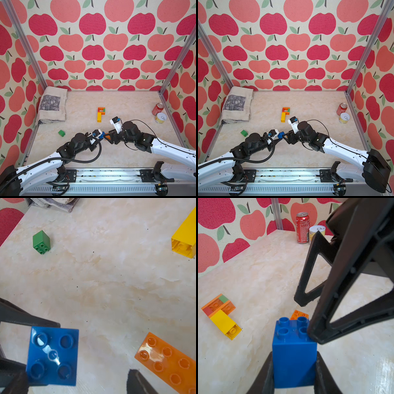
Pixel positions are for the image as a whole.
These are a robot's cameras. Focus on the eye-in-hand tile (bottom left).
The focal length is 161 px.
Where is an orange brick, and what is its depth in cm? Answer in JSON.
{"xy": [175, 369], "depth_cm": 15.7}
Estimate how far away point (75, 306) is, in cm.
31.1
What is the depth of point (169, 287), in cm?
24.3
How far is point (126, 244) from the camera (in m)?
0.308
